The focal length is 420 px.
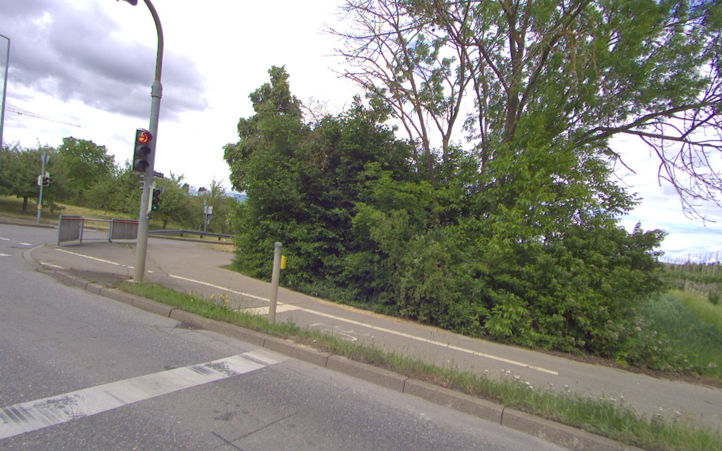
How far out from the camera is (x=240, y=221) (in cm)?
1438

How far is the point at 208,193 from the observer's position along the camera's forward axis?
61.9 metres

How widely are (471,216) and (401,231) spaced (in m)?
3.34

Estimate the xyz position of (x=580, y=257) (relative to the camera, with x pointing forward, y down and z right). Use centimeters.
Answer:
(964, 71, 502)

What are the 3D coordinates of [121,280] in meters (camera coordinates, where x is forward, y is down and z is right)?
(8.49, 1.10, -5.00)

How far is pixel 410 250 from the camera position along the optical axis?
33.3ft

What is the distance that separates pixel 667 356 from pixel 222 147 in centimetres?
2259

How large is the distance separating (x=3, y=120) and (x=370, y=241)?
25.5 meters

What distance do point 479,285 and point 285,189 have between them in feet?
20.5

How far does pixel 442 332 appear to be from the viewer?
917 cm

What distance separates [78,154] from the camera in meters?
56.2

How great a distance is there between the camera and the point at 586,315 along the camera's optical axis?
8.89m

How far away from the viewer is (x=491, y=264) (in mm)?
9883

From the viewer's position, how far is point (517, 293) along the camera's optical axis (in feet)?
32.2

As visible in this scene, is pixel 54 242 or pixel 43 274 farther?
pixel 54 242

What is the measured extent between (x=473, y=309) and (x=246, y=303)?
5011 millimetres

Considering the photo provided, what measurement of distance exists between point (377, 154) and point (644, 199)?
272 inches

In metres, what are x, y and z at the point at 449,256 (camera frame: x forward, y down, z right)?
(9.80, 0.71, 2.08)

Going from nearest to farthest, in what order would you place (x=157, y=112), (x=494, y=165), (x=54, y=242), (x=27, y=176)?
(x=157, y=112) < (x=494, y=165) < (x=54, y=242) < (x=27, y=176)

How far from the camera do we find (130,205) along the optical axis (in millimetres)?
45416

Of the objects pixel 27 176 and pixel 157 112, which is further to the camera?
pixel 27 176

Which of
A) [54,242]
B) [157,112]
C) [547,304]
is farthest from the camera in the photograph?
[54,242]
